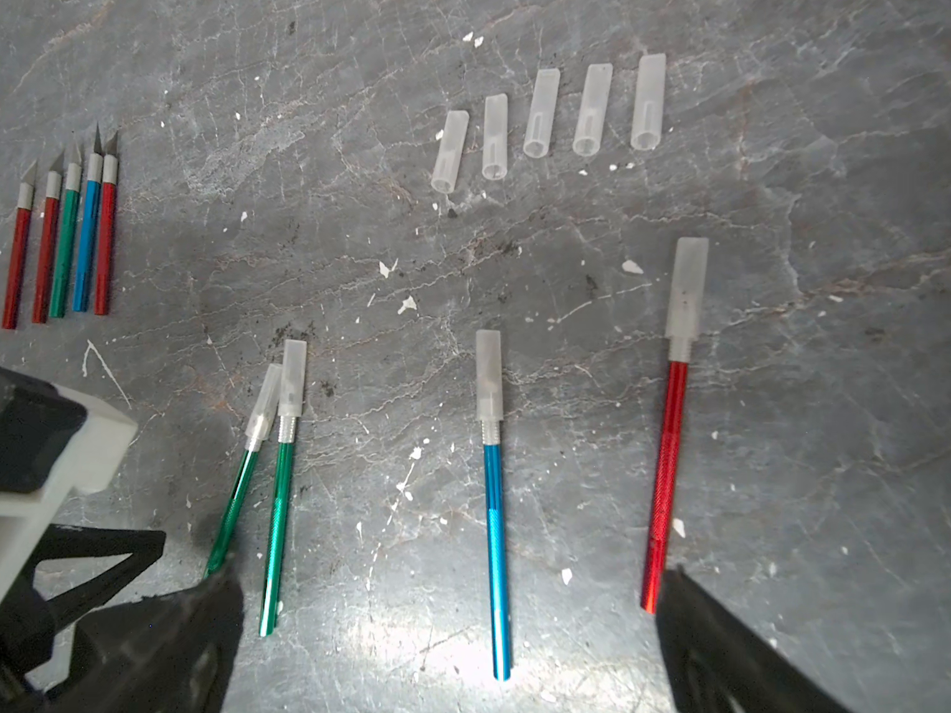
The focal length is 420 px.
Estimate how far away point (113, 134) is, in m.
0.32
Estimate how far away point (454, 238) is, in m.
0.22
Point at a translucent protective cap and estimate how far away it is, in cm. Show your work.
Position in the image: (487, 337)
Opposite edges: (487, 330), (490, 420)
Size in the image = √((490 - 487)² + (420 - 330)²) = 90 px
True size ≈ 4.0 cm
Distance = focal length · true size / size in the image = 420 · 4.0 / 90 = 18.7 cm
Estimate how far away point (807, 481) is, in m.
0.16
